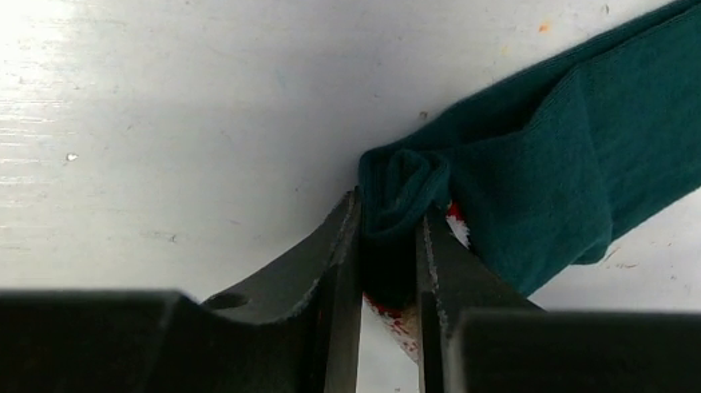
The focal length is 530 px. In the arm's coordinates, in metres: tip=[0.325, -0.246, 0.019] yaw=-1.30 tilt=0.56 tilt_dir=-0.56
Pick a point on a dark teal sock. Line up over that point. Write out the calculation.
Dark teal sock: pixel (559, 157)
Spot straight below the gripper: (393, 205)
Error right in the picture ≈ 0.059 m
Error up in the picture ≈ 0.001 m
Picture right, in the arm's axes = (cos(yaw), sin(yaw)) = (cos(-1.30), sin(-1.30)) = (0.267, -0.964)
Picture up, in the arm's axes = (-sin(yaw), cos(yaw)) = (0.964, 0.267)
Move = error right · picture right + error up · picture up = 0.059 · (0.267, -0.964) + 0.001 · (0.964, 0.267) = (0.017, -0.057) m
New position = tip + move = (0.325, -0.246) + (0.017, -0.057) = (0.342, -0.303) m
Length of the move = √(0.017² + (-0.057)²) = 0.059 m
Lined up to begin with (within 0.02 m)? 0.059 ≥ 0.02, so no
